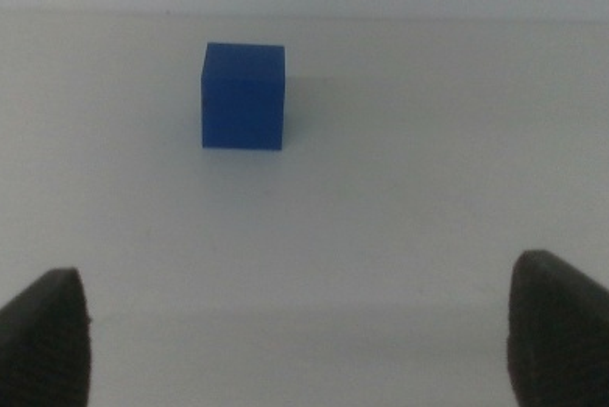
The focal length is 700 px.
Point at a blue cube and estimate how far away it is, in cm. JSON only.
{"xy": [243, 77], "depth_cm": 41.3}
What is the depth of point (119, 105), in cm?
48.4
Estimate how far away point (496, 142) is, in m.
0.465
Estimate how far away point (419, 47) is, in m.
0.594
